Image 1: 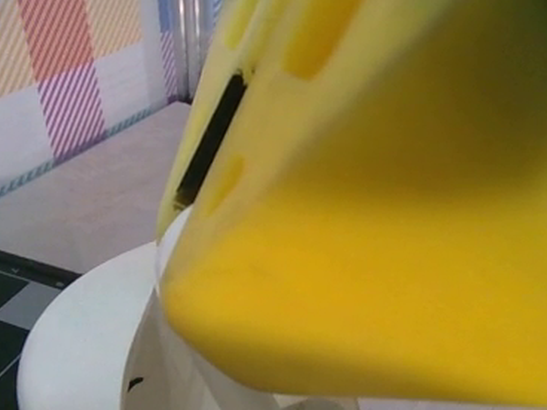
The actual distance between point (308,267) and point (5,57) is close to 0.63 m.
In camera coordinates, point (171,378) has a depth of 0.06 m.
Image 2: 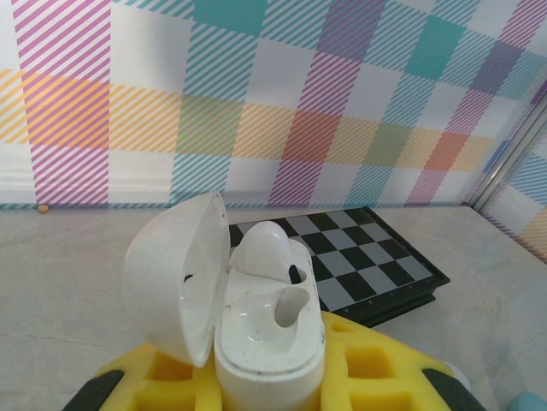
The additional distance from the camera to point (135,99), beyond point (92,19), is 0.06 m.
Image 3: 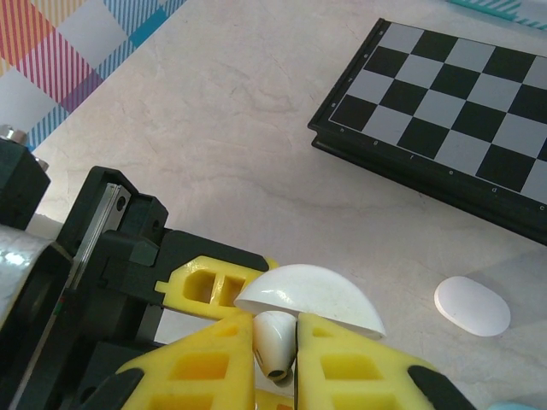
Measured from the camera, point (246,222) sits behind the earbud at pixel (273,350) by 0.32 m.
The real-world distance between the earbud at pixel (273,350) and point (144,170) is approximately 0.43 m.
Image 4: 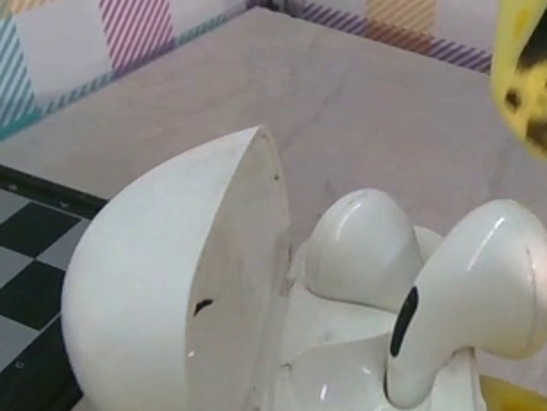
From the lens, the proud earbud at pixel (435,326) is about 0.06 m away.
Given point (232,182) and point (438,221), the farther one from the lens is point (438,221).
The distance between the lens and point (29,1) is 0.60 m.
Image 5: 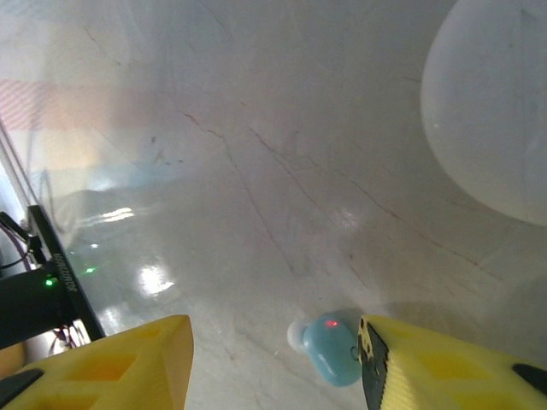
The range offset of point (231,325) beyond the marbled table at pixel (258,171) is 0.03 m.
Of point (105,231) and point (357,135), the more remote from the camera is point (105,231).
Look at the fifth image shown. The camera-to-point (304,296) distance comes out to 0.12 m.
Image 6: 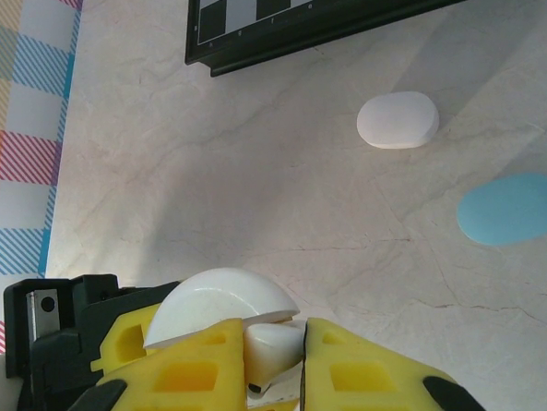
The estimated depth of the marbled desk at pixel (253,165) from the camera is 0.38 m.
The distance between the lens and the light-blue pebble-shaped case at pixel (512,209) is 0.23 m.
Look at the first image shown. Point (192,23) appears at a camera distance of 0.80 m.
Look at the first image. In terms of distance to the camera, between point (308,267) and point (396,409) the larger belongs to point (396,409).
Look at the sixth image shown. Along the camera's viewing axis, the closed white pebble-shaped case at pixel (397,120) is 0.27 m out.
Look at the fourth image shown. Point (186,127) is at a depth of 0.60 m.
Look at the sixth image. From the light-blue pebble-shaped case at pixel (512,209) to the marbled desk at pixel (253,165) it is 0.23 m.
